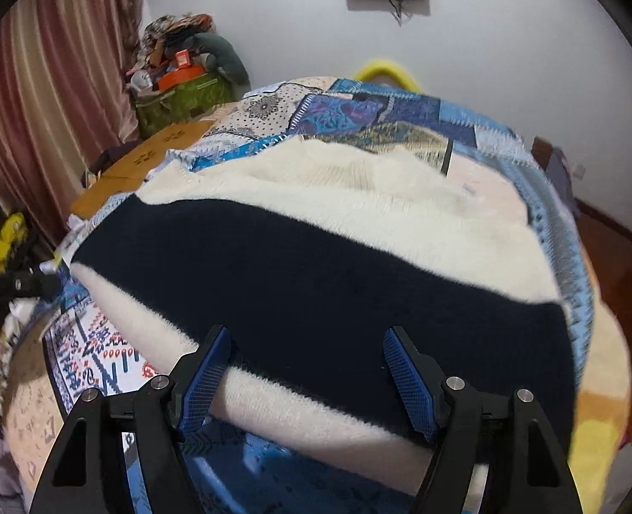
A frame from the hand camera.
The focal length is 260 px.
green bag position in the image: (182, 104)
the surface at (482, 227) → the surface at (395, 304) length: 10.9 centimeters
the surface at (370, 172) depth estimate: 21.3 centimeters
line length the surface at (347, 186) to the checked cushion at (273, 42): no checked cushion in this image
viewer distance to the sweater at (313, 273): 14.0 centimeters
